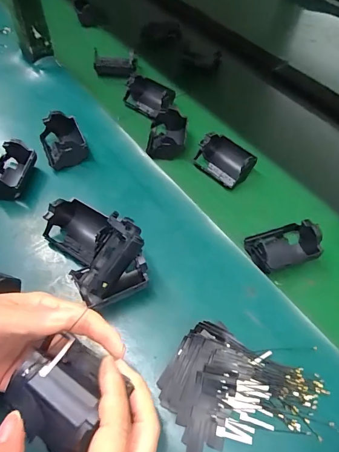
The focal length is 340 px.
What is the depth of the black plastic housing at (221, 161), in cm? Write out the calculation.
Opposite edges: (199, 143), (248, 175)
Actual size: about 7.8 cm
Size in pixels = sqrt((248 - 199)^2 + (175 - 143)^2) = 59 px
Depth = focal length * actual size / size in pixels = 340 * 7.8 / 59 = 44.9 cm
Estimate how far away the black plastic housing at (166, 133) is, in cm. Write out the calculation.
Opposite edges: (168, 108), (168, 160)
Actual size: about 7.4 cm
Size in pixels = 160 - 108 = 52 px
Depth = focal length * actual size / size in pixels = 340 * 7.4 / 52 = 48.4 cm
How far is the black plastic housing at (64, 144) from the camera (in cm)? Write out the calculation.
Opposite edges: (52, 111), (72, 166)
Actual size: about 7.8 cm
Size in pixels = sqrt((72 - 52)^2 + (166 - 111)^2) = 59 px
Depth = focal length * actual size / size in pixels = 340 * 7.8 / 59 = 44.9 cm
